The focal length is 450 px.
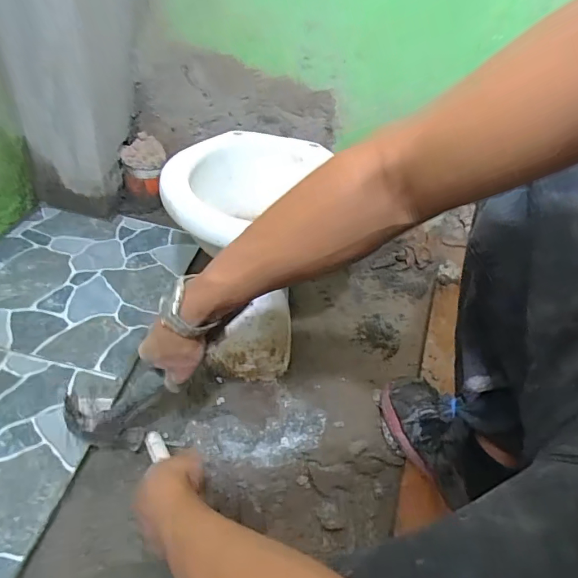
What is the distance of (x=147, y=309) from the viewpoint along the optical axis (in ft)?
2.631

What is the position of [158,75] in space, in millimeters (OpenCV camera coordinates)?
(-264, -433, 915)

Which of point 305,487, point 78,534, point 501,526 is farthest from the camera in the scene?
point 305,487

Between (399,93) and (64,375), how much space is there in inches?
30.90

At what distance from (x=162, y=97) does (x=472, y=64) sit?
23.93 inches

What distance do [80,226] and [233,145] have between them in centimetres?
37.7

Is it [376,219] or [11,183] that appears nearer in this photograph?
[376,219]

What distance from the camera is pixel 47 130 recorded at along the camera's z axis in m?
0.852

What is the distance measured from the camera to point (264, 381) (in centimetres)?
68.5

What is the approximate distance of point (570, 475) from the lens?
328mm

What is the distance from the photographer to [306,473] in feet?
2.057

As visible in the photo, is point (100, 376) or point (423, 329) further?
point (423, 329)

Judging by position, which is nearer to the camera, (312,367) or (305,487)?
(305,487)

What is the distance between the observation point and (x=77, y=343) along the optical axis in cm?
71.8

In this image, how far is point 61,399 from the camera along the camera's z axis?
0.638m

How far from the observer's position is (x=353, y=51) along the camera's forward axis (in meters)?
0.831

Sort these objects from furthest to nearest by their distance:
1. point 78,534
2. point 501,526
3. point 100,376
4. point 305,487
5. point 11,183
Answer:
point 11,183, point 100,376, point 305,487, point 78,534, point 501,526

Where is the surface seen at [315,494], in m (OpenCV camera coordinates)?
(0.036, 0.277, 0.607)

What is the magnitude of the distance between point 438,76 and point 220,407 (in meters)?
0.710

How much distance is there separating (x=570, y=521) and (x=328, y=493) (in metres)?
0.356

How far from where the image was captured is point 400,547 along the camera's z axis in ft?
1.066

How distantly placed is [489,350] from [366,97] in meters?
0.614

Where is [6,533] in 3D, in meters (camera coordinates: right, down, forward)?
(-0.321, 0.278, 0.513)
